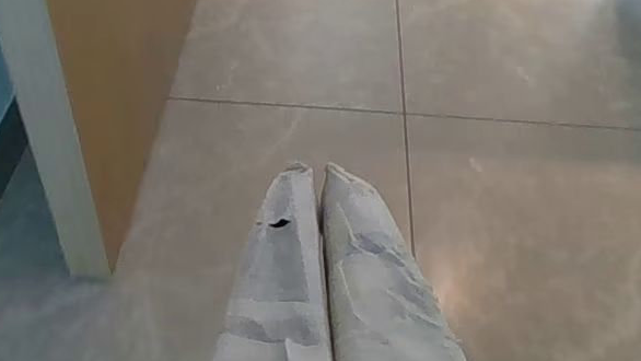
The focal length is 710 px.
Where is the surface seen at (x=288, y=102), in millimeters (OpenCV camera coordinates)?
(-59, -132, 1225)

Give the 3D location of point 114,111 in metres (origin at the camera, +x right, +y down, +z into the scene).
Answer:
(-0.261, -0.087, 0.880)

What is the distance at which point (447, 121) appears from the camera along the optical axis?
3.978ft

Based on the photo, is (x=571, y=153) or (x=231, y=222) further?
(x=571, y=153)

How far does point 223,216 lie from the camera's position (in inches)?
39.98

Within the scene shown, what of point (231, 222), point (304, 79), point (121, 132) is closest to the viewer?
point (121, 132)

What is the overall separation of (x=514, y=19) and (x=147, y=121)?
0.791 meters

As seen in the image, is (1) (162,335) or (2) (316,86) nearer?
(1) (162,335)

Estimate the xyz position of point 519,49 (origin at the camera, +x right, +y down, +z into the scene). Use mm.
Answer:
(365, -242, 1388)

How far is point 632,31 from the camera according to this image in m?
1.456

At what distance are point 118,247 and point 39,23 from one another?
1.208 feet

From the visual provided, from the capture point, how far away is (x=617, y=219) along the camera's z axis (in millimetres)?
1070

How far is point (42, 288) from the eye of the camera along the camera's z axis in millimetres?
896

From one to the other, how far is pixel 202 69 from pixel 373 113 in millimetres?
319

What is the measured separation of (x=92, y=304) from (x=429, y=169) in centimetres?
54.7

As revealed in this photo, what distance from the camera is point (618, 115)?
4.124ft

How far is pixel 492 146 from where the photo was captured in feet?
3.847

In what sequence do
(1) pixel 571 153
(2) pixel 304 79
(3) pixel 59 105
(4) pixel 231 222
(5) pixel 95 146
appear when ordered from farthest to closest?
1. (2) pixel 304 79
2. (1) pixel 571 153
3. (4) pixel 231 222
4. (5) pixel 95 146
5. (3) pixel 59 105

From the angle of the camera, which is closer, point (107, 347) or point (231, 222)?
point (107, 347)

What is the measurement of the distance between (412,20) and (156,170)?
0.634m

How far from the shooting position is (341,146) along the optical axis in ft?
3.766

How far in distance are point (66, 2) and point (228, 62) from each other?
24.42 inches

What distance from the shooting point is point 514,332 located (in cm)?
90.8
